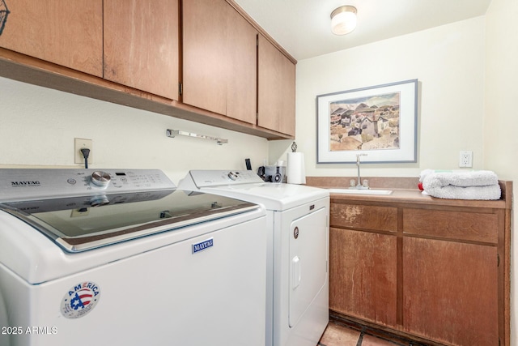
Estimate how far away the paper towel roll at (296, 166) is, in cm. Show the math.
Edge pixels: (295, 152), (296, 184)
Physical span ~ 31.0 cm
Apparent span = sqrt((296 - 295)**2 + (184 - 152)**2) = 32 px
Focal length ~ 240 px
Depth = focal length * physical span / apparent span = 240 * 31.0 / 32 = 232.5 cm
